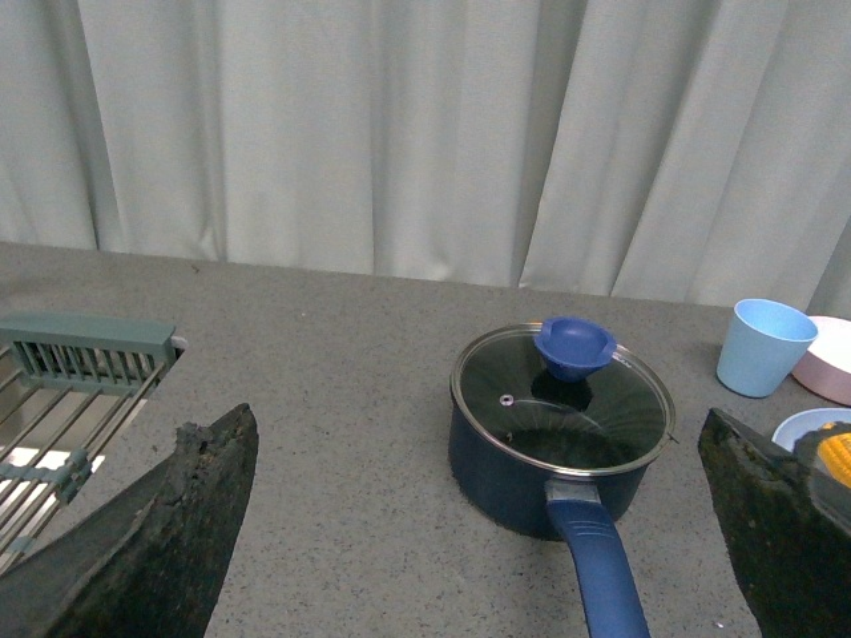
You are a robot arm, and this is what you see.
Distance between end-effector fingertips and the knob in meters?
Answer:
0.304
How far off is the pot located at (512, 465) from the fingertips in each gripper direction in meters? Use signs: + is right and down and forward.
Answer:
[0.049, 0.191, 0.182]
